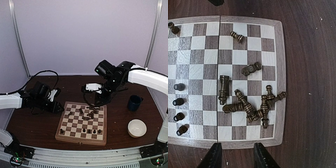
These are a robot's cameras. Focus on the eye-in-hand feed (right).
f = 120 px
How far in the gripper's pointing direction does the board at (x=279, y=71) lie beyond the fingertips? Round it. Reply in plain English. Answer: 17 cm or so.
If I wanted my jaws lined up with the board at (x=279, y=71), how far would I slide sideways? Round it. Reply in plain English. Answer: Roughly 9 cm to the right for the board at (x=279, y=71).
